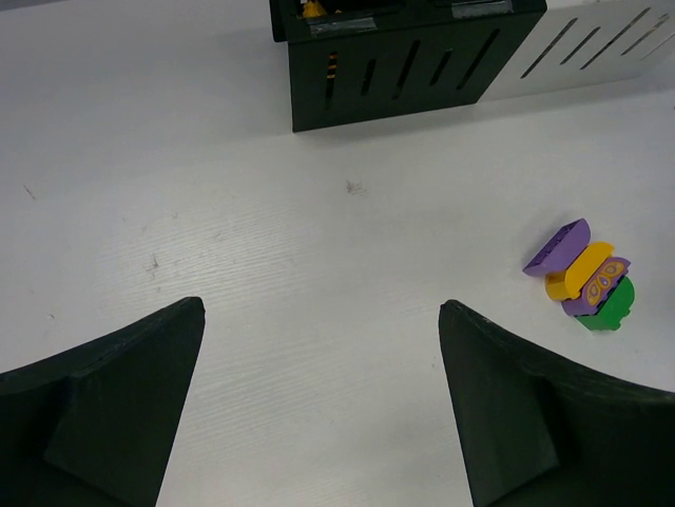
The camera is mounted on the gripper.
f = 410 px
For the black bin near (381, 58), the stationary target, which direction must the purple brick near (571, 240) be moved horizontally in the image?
Left.
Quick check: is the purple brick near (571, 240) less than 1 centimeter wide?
No.
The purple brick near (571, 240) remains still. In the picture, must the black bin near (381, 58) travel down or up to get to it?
Down.
